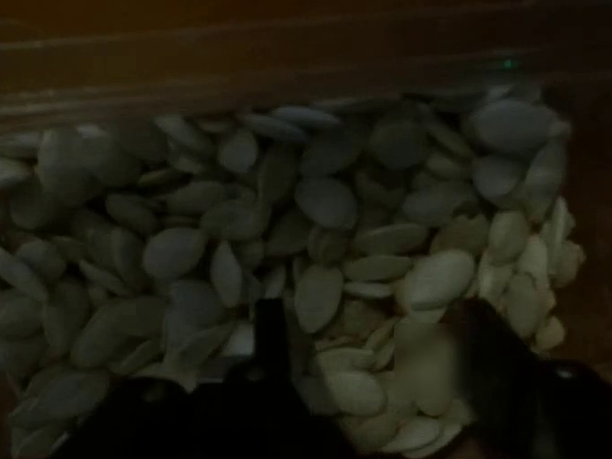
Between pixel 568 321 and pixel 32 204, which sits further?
pixel 568 321

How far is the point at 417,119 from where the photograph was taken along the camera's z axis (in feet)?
0.527

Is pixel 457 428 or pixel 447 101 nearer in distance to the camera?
pixel 447 101

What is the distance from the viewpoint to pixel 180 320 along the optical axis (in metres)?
0.170

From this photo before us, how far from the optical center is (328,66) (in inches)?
6.83

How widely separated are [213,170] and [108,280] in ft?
0.126

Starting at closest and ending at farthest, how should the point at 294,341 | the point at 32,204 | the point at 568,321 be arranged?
the point at 32,204 < the point at 294,341 < the point at 568,321

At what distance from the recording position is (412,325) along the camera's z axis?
0.180 metres

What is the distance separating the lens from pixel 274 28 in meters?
0.174

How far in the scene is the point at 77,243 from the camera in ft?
0.521

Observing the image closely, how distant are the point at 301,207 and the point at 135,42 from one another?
0.061 m

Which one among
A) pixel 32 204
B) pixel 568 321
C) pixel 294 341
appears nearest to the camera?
pixel 32 204

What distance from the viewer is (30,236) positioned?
154 mm

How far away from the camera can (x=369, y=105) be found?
0.155m

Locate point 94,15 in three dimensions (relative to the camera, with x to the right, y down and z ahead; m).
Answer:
(-0.054, -0.054, 0.166)

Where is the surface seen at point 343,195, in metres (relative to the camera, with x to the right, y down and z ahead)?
(0.009, -0.008, 0.166)

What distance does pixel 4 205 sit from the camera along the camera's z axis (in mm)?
150

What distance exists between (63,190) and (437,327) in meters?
0.103

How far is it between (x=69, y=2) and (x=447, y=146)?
100mm

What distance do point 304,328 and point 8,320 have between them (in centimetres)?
7.6

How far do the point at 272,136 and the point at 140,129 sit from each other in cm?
3.0

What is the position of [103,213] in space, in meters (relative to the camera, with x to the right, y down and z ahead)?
(-0.050, -0.004, 0.162)

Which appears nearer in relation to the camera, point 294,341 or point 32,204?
point 32,204
